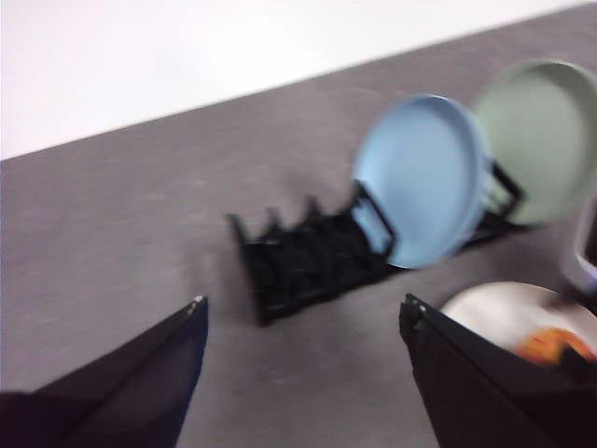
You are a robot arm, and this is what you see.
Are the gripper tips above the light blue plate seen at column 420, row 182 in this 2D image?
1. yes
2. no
2
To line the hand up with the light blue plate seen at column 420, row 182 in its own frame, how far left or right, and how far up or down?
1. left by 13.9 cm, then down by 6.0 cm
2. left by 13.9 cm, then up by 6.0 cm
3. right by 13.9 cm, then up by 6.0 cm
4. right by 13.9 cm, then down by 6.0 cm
4
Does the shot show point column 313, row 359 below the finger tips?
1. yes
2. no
1
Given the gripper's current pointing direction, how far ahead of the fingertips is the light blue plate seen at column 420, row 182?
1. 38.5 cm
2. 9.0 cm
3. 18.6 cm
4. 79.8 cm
1
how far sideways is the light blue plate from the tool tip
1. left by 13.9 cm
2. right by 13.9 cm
2
